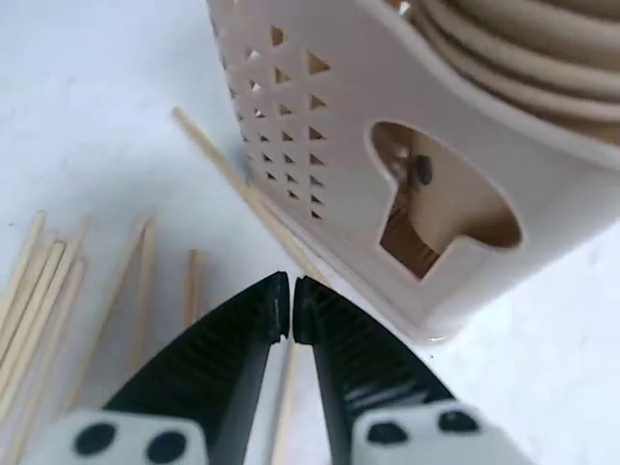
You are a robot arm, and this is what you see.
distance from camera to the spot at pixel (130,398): 3.3in
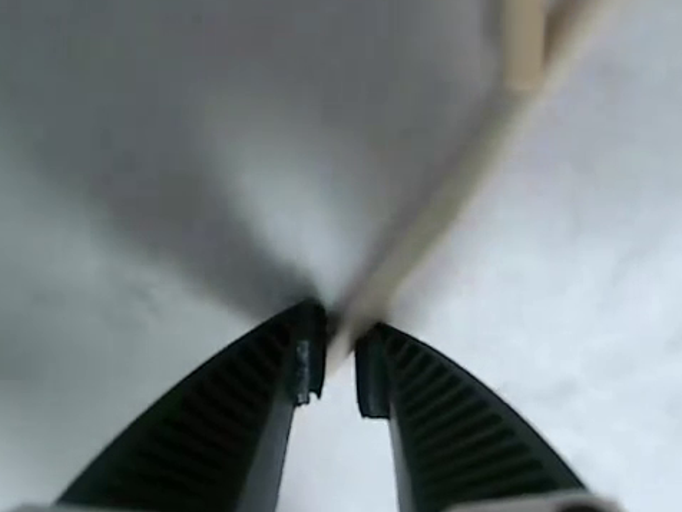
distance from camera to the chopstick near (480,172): 4.2in
